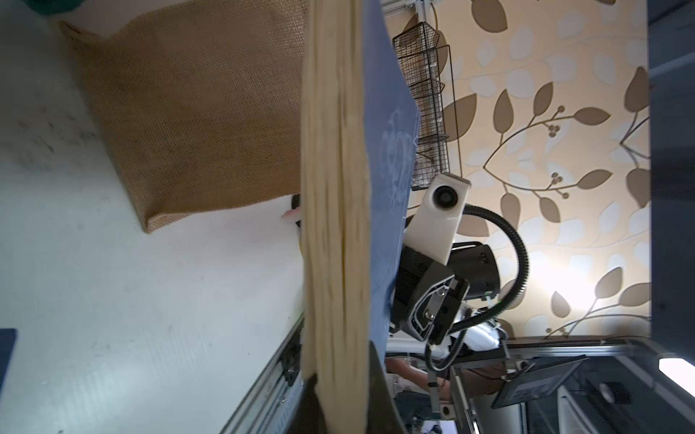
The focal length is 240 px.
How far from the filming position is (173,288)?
291 millimetres

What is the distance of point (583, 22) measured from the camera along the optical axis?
24.16 inches

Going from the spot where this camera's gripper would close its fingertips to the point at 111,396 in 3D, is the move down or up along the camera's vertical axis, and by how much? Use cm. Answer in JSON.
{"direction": "down", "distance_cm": 10.4}

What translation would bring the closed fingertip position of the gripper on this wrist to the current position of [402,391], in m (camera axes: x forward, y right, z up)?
(1.058, 0.269, -0.730)

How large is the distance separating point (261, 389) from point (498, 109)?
2.800 feet

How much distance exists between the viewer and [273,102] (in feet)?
0.769

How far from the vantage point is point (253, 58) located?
8.62 inches

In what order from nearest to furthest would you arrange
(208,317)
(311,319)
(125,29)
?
(311,319), (125,29), (208,317)

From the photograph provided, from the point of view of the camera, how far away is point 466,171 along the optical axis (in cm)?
73.2

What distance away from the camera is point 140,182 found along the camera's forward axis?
0.830ft

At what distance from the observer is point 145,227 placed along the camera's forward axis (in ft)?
0.869

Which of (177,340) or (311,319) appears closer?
(311,319)

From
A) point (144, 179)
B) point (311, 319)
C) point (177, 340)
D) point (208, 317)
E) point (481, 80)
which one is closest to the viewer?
point (311, 319)

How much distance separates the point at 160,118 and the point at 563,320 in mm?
1053

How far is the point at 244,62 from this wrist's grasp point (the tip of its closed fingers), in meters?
0.240

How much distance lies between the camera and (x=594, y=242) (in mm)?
683

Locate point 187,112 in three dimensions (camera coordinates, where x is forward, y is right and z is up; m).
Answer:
(0.244, -0.160, 0.098)

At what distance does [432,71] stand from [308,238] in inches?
30.67

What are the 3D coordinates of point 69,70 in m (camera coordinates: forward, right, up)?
(0.221, -0.253, 0.125)

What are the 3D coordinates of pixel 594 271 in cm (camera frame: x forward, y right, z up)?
(69.4, 71.5, -14.9)

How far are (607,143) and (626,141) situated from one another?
4.0 centimetres

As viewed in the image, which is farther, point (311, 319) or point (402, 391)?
point (402, 391)

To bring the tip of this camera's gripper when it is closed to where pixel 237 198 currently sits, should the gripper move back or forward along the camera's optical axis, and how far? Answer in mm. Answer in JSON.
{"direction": "forward", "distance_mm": 151}

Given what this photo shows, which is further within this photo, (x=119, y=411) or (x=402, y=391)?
(x=402, y=391)

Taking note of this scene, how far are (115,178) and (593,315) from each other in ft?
3.664

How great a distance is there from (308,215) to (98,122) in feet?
1.000

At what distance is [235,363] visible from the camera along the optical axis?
371 millimetres
